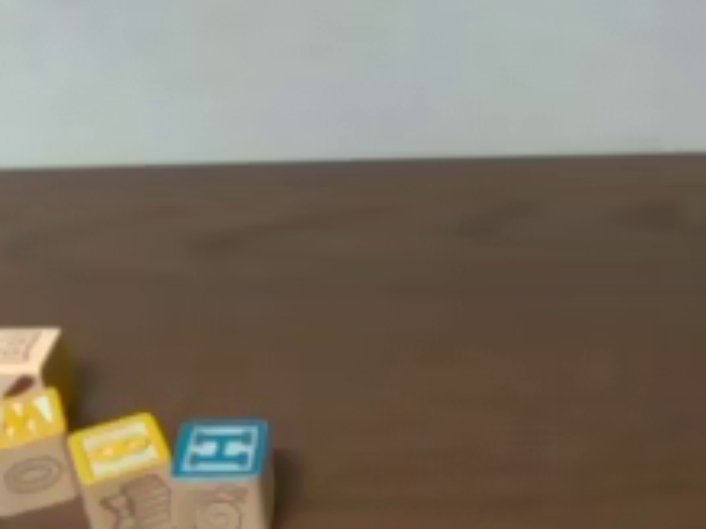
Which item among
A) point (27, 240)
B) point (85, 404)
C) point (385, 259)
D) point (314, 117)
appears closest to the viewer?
point (85, 404)

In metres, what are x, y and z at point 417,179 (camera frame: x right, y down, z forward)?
(0.035, -0.046, 0.576)

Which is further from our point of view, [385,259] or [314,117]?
[314,117]

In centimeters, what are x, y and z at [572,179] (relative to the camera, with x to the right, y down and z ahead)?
(11.7, -4.5, 56.3)

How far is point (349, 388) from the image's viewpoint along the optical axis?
1.349 feet

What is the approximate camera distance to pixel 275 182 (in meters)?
0.58

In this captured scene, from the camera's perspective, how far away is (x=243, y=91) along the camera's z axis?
1.942 feet

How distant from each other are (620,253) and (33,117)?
0.34 m

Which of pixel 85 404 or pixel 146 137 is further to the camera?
pixel 146 137

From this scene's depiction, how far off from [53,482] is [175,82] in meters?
0.30

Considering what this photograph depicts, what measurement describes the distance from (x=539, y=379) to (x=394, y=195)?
0.18m

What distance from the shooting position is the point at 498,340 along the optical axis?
43.4 centimetres

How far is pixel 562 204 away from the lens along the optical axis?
1.762ft

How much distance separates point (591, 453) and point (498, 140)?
0.848 ft

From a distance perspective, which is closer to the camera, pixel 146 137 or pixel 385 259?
pixel 385 259

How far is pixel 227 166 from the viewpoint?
2.007 ft

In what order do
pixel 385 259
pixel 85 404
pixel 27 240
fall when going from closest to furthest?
pixel 85 404, pixel 385 259, pixel 27 240

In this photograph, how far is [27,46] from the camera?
0.59 m

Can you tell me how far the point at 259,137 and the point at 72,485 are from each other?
0.29 m

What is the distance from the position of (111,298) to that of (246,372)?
9.7 cm

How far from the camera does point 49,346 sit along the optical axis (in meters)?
0.40

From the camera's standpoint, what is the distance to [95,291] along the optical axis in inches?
19.37

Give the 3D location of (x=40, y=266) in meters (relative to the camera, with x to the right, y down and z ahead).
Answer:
(-0.155, 0.001, 0.519)
